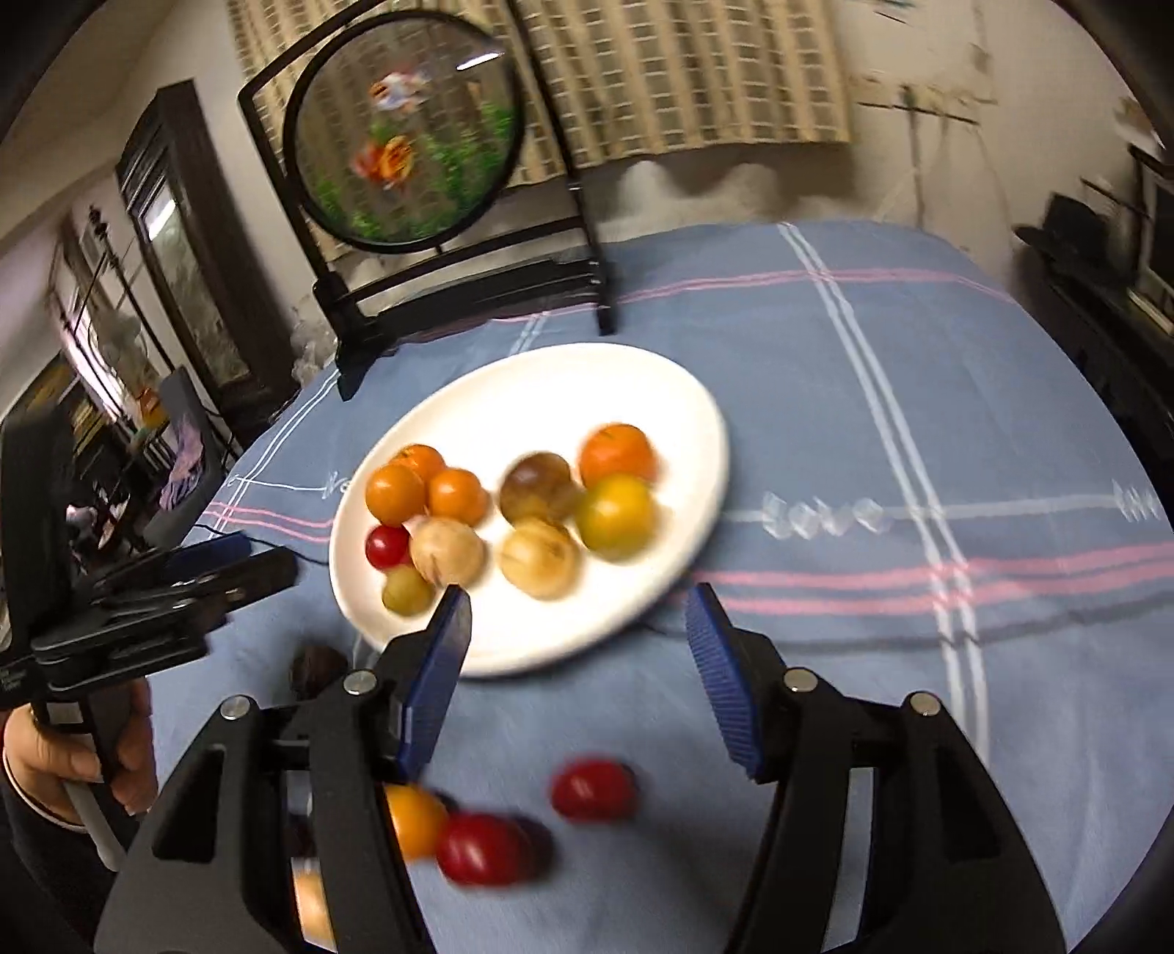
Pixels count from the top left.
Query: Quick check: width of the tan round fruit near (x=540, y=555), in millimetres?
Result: Best guess: 38 millimetres.
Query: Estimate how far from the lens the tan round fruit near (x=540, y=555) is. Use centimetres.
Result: Maybe 20.5 centimetres.
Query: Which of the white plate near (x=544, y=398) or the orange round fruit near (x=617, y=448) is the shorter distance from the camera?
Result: Should be the orange round fruit.
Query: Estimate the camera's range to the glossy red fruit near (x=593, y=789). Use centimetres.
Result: Close to 13.5 centimetres.
